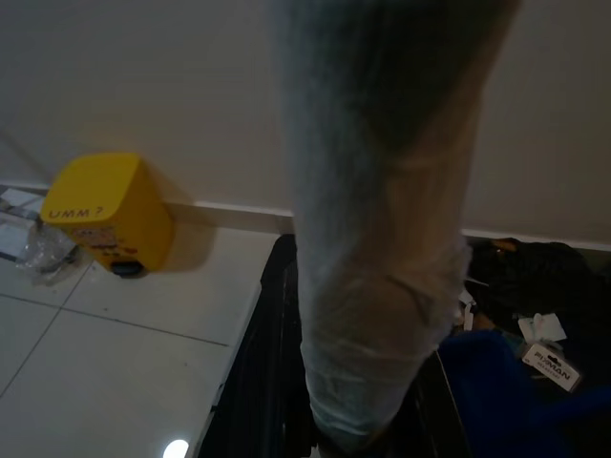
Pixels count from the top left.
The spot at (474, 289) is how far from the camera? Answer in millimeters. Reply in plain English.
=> Close to 841mm.
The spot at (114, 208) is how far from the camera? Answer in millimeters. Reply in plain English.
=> Close to 871mm.
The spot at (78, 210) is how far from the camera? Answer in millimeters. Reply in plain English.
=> Close to 884mm.
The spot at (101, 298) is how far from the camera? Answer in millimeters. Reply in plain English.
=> Close to 1033mm.
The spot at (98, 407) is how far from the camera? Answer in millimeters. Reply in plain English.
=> Close to 863mm.
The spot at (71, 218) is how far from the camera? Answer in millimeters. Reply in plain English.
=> Close to 875mm.
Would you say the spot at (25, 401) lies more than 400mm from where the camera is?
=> yes
